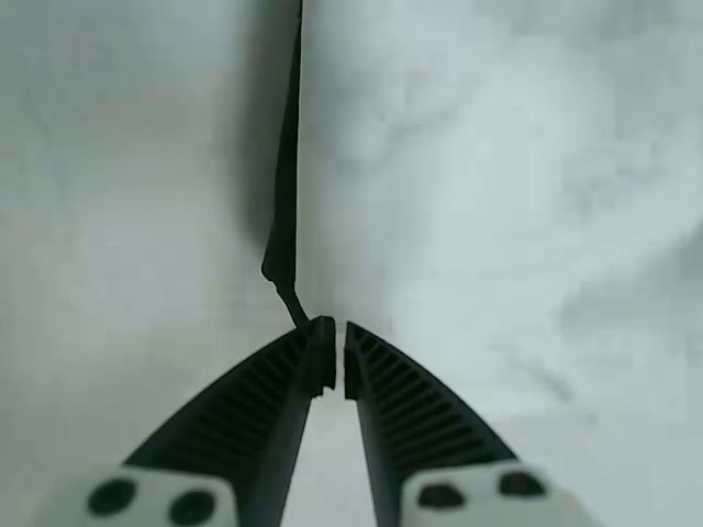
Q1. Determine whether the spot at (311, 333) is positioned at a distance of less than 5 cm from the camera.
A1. no

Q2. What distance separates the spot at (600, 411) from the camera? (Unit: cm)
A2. approx. 22.2 cm

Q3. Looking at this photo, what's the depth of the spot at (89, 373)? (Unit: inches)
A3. approx. 7.8 in

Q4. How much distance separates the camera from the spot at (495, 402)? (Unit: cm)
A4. approx. 21.6 cm

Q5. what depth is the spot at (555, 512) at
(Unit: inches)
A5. approx. 2.8 in

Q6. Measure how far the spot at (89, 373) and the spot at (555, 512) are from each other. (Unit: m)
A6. approx. 0.186 m

